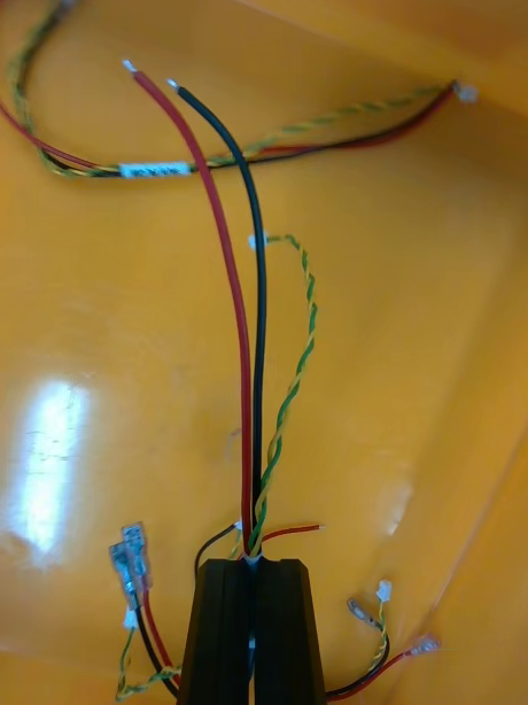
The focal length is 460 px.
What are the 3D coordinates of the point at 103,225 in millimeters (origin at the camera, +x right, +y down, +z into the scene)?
(-61, -48, 171)

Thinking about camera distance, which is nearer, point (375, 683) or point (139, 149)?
point (139, 149)

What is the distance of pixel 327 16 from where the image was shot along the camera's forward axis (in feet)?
0.519

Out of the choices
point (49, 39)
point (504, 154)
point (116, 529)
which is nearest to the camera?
point (49, 39)

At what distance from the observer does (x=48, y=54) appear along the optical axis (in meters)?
0.155

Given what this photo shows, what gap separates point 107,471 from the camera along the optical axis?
0.197m

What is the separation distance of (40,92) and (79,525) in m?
0.177

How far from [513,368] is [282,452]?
4.20 inches

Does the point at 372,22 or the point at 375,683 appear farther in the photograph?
the point at 375,683

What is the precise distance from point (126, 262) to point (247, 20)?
9.6 centimetres

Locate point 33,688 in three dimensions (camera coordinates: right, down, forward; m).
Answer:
(-0.108, 0.158, 0.208)

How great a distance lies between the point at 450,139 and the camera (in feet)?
0.564

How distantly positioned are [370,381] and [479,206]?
0.082 m

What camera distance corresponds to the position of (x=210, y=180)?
6.62 inches

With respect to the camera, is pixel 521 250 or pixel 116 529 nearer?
pixel 521 250

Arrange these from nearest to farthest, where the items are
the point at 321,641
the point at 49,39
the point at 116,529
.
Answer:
the point at 49,39 < the point at 116,529 < the point at 321,641

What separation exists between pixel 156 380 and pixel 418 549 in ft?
0.485

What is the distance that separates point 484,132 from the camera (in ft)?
0.564

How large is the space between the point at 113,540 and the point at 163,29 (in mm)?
209

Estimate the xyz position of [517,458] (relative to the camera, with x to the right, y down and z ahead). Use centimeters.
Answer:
(11.6, 4.9, 20.8)

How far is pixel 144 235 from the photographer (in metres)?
0.173

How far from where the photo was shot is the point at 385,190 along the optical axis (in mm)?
175

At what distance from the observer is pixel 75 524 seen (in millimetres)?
203
